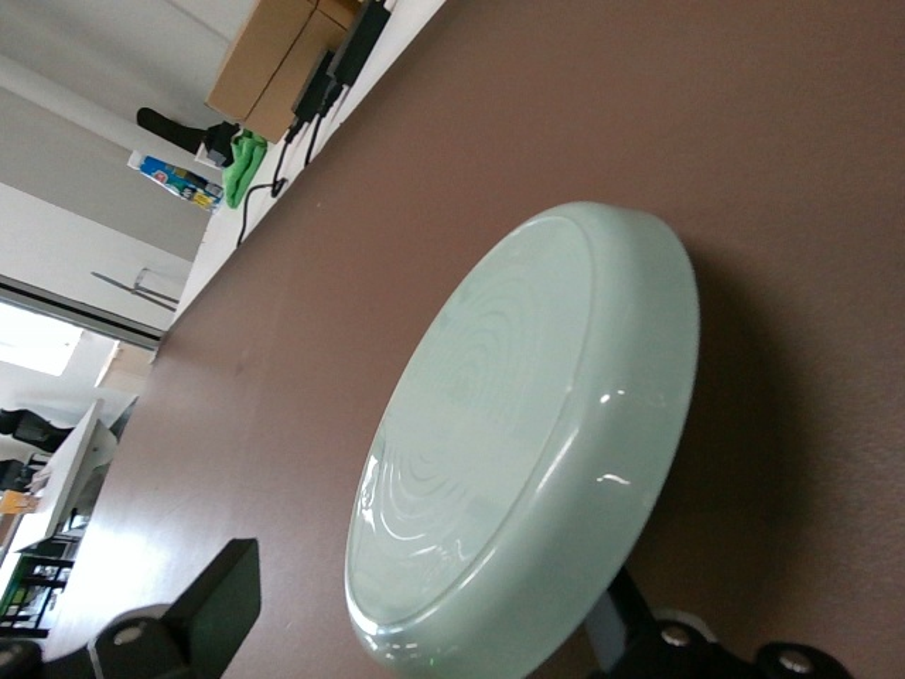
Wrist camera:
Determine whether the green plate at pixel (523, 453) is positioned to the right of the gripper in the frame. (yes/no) yes
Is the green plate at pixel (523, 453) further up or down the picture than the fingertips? up
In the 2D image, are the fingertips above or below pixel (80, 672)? above
